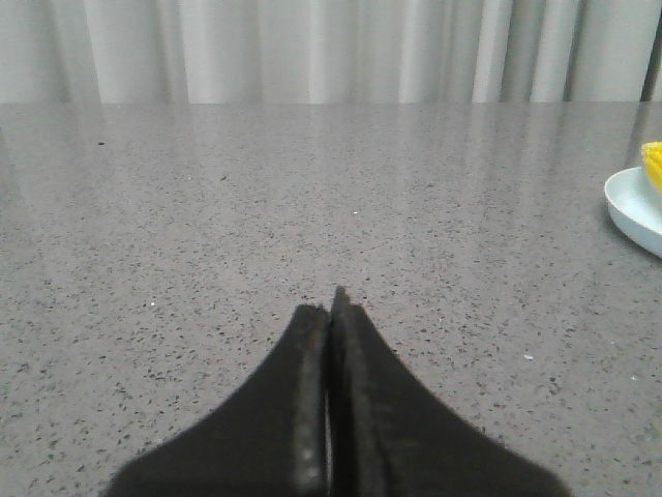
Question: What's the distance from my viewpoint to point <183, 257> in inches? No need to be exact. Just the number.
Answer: 13

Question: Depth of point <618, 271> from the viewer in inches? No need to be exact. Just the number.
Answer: 12

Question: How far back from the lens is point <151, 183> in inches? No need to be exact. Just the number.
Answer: 17

